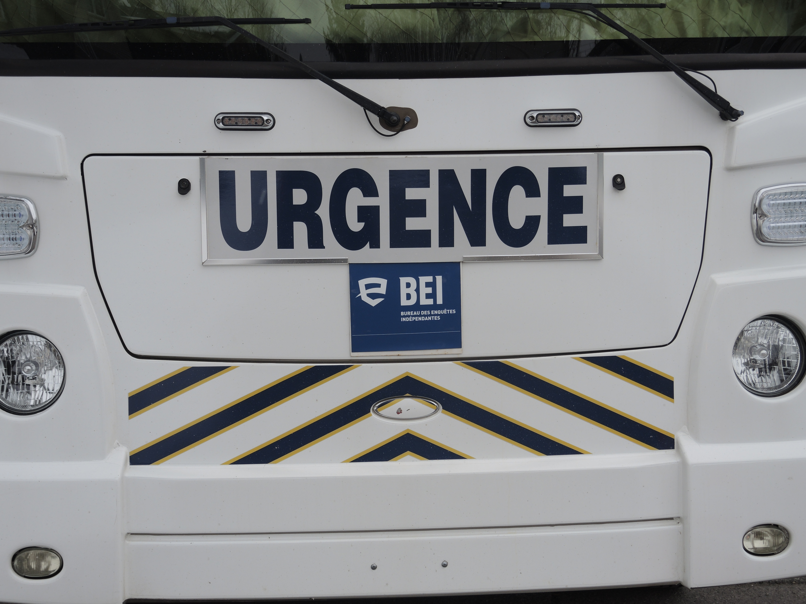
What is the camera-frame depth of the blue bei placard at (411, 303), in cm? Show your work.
Edge pixels: (350, 308), (461, 308)
Actual size across the view: about 25.3 cm
Size in pixels = 461 - 350 = 111 px
Focal length: about 1540 px
Distance from the camera = focal length * actual size / size in pixels = 1540 * 25.3 / 111 = 351.0 cm
